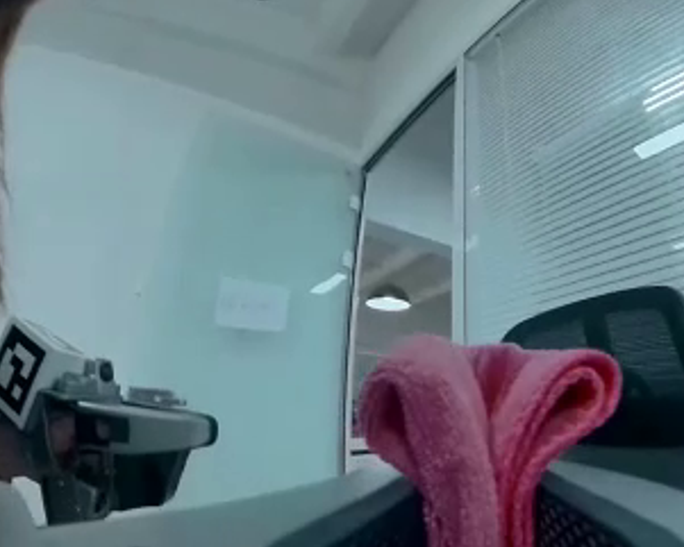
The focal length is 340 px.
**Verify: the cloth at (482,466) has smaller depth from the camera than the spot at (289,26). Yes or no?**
yes

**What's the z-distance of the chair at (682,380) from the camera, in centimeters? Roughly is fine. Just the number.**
22

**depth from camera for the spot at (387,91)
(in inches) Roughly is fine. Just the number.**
74

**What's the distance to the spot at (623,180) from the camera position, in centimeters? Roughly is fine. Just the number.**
50

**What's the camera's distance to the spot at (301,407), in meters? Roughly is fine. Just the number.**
1.50

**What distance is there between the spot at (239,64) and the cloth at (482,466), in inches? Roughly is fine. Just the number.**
98

